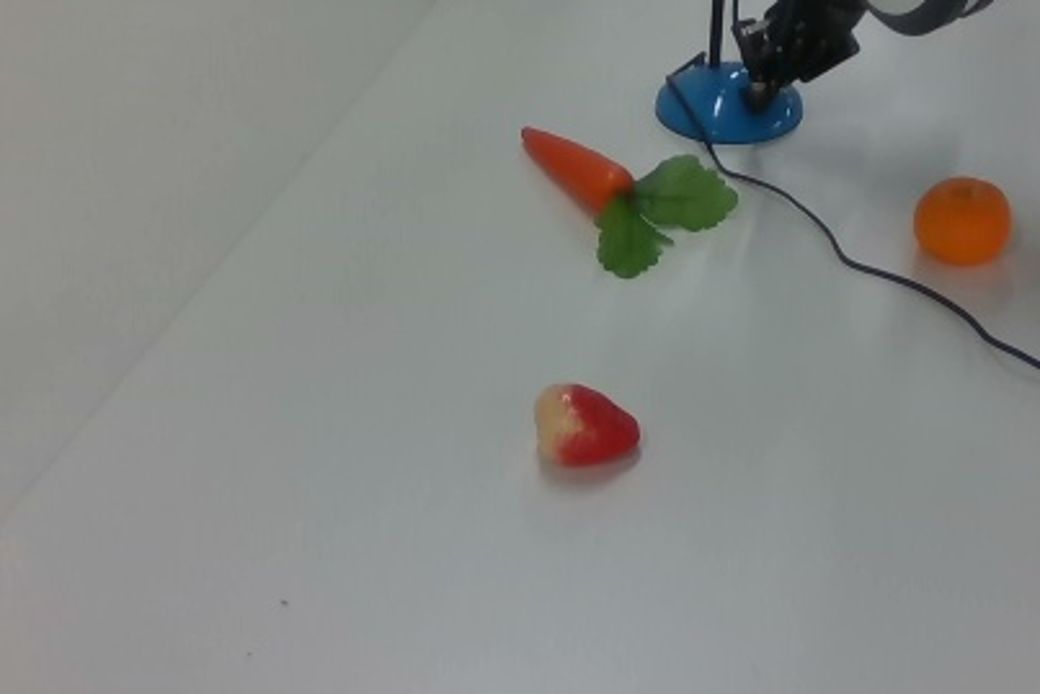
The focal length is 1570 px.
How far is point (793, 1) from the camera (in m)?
1.318
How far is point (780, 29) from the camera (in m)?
1.343
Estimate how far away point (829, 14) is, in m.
1.307
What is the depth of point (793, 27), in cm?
134.5
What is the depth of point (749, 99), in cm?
142.4
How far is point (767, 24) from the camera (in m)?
1.346
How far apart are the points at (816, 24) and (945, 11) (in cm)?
20.2
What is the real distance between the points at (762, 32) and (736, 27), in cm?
2.2
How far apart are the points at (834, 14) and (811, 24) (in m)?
0.022
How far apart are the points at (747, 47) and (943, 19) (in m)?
0.243
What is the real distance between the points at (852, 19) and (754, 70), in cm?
10.1
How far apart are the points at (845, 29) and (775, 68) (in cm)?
7.8
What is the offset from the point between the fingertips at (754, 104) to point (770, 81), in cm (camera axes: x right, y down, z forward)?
0.6, -1.4, -4.4
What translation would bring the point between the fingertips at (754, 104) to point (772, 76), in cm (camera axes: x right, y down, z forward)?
0.8, -1.8, -5.0
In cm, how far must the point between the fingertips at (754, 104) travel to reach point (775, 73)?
5.6
